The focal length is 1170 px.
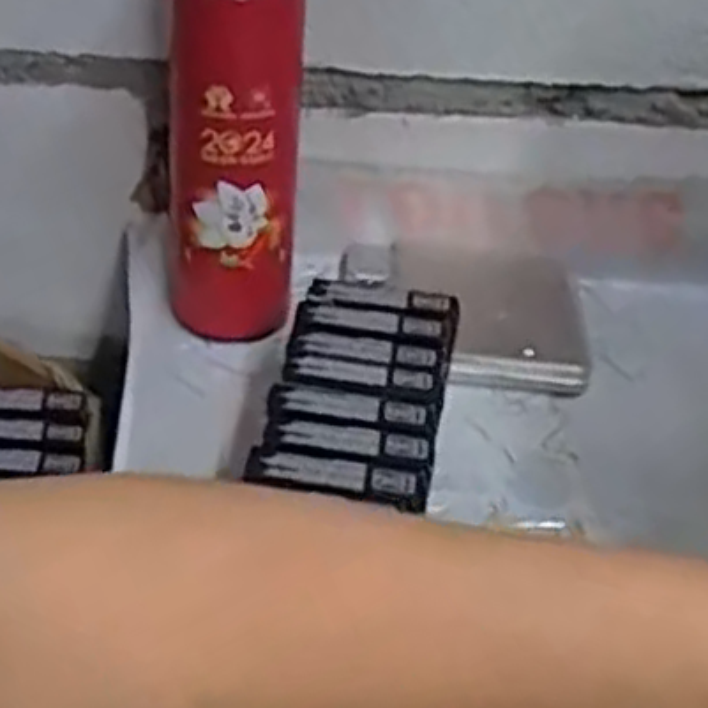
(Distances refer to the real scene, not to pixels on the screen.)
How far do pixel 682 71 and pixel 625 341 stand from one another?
0.492 ft

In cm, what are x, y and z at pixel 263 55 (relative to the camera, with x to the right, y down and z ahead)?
(-4.2, -14.0, 53.6)

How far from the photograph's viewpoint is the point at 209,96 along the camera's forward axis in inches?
21.09

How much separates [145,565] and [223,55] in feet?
1.022

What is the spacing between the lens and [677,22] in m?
0.616

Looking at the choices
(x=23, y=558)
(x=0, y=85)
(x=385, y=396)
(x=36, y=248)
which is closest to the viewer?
(x=23, y=558)

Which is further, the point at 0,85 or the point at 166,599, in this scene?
the point at 0,85

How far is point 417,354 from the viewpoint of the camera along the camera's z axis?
0.535 m

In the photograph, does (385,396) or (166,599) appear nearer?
(166,599)

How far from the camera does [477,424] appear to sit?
0.597m

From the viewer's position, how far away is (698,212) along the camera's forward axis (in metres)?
0.680

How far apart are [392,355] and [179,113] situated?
0.162 meters

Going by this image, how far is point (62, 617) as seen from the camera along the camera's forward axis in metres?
0.267

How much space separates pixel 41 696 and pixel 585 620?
12.7 cm

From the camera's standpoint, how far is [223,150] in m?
0.554

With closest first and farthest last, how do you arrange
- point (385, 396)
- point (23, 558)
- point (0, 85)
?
point (23, 558) → point (385, 396) → point (0, 85)

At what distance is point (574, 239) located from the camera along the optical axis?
0.679m

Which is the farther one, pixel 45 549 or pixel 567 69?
pixel 567 69

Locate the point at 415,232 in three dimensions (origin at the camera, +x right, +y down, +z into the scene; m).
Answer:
(0.036, -0.072, 0.689)

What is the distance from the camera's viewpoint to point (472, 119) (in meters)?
0.653

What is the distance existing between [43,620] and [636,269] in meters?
0.496

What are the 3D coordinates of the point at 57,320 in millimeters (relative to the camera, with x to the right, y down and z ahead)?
(-188, -21, 729)
